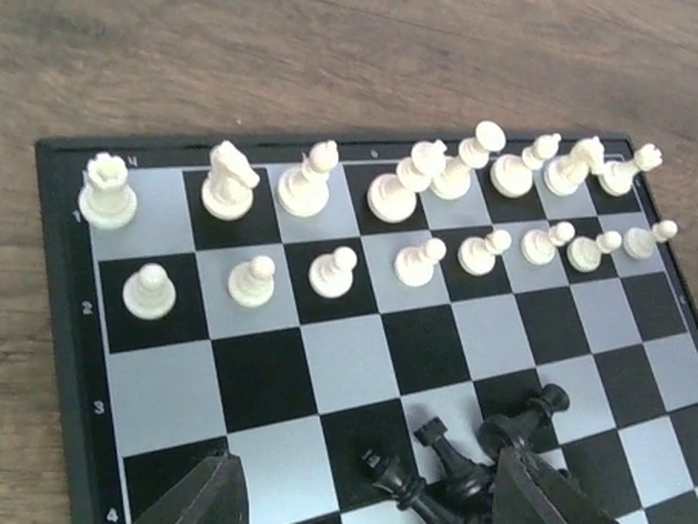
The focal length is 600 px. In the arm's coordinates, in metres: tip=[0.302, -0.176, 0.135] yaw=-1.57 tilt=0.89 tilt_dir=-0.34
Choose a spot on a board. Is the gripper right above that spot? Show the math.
Board: pixel (271, 374)
Spot straight below the gripper: (232, 506)
Gap right in the picture ≈ 0.007 m
Gap up in the picture ≈ 0.042 m
Picture right, in the arm's axes = (cos(yaw), sin(yaw)) = (cos(-1.57), sin(-1.57)) = (0.001, -1.000)
Picture up, in the arm's axes = (-sin(yaw), cos(yaw)) = (1.000, 0.001)
Move = gap right × picture right + gap up × picture up = 0.007 × (0.001, -1.000) + 0.042 × (1.000, 0.001) = (0.042, -0.007) m
Target = tip + move = (0.302, -0.176) + (0.042, -0.007) = (0.344, -0.183) m
Distance to move = √(0.042² + (-0.007)²) = 0.043 m
Lined up (within 0.02 m)? 0.043 ≥ 0.02, so no
